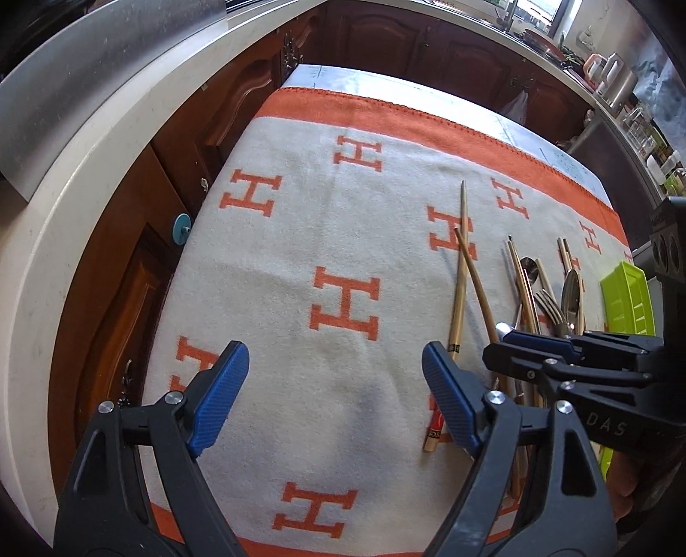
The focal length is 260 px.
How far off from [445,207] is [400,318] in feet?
0.374

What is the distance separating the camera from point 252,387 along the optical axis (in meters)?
0.148

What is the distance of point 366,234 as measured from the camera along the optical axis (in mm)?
200

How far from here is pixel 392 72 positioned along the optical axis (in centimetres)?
73.0

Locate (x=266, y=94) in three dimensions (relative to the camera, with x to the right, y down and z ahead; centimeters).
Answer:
(-12.3, -31.0, 38.4)

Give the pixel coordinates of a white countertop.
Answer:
(85,193)

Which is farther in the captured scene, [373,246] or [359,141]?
[359,141]

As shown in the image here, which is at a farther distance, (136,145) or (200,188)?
(200,188)

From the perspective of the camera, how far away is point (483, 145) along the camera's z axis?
0.273m

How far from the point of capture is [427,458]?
0.448 ft

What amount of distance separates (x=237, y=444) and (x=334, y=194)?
7.86 inches

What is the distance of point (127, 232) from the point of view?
0.173 metres

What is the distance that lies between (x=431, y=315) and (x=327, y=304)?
2.95 inches

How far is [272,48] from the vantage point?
324 millimetres

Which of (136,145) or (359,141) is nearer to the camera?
(136,145)

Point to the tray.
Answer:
(625,300)

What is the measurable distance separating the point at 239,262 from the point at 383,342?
0.375 ft

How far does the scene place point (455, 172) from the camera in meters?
0.241

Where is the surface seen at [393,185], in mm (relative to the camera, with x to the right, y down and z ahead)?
(51, -74, 223)
